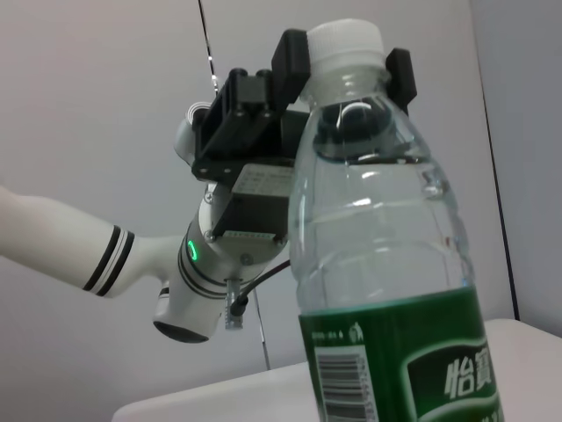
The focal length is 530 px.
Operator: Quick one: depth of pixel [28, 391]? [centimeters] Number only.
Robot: 73.3
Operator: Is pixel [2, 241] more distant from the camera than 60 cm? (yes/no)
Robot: No.
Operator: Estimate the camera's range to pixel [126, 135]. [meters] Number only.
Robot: 0.729
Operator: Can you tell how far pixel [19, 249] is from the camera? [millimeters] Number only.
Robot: 387
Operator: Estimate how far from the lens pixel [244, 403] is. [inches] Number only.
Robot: 26.5
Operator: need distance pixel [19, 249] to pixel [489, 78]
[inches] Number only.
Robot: 26.6
